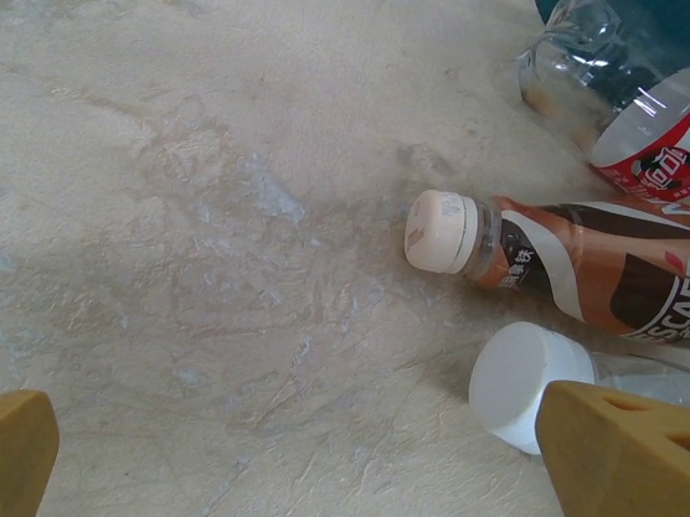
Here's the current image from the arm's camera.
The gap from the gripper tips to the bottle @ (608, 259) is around 14 cm.
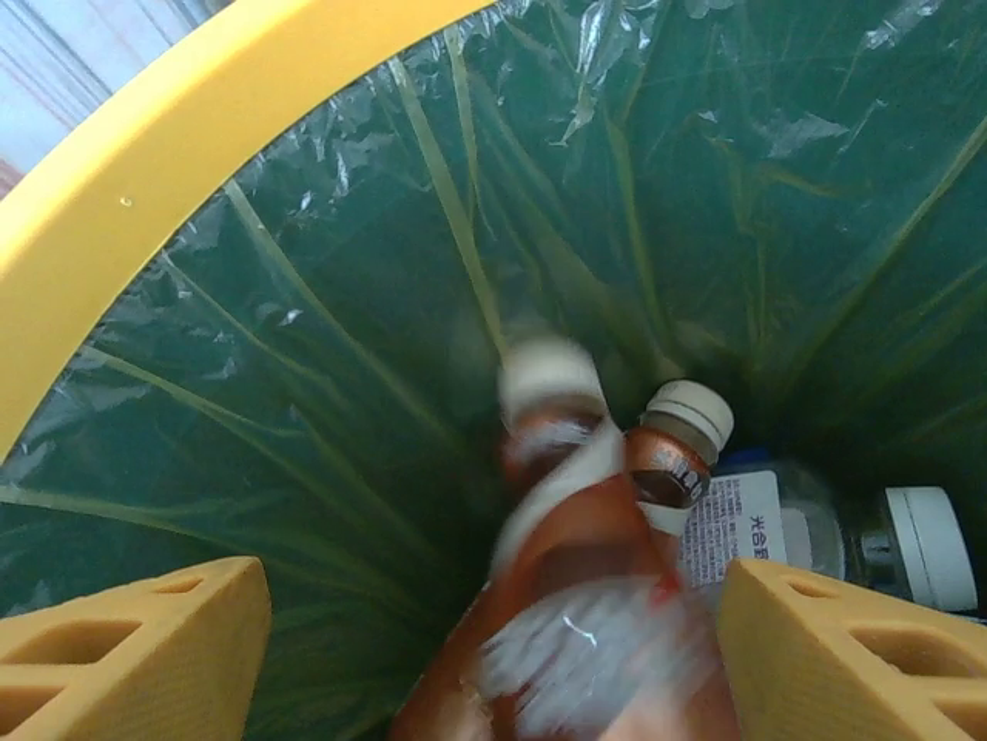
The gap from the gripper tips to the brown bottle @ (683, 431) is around 15 cm.
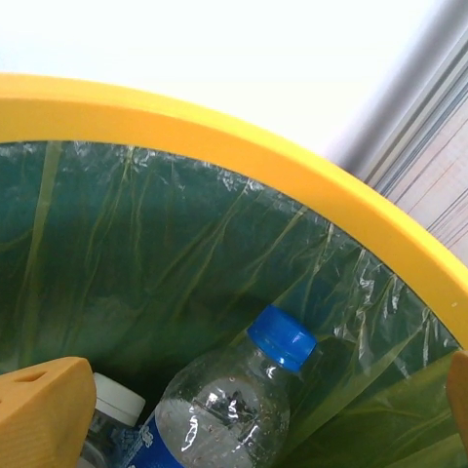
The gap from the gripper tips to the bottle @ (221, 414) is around 8 cm.
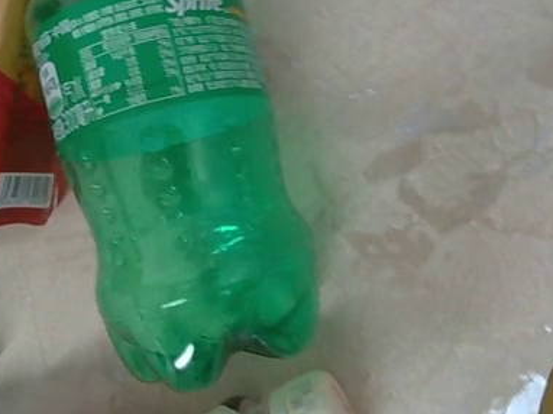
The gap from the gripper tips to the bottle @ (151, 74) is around 8 cm.
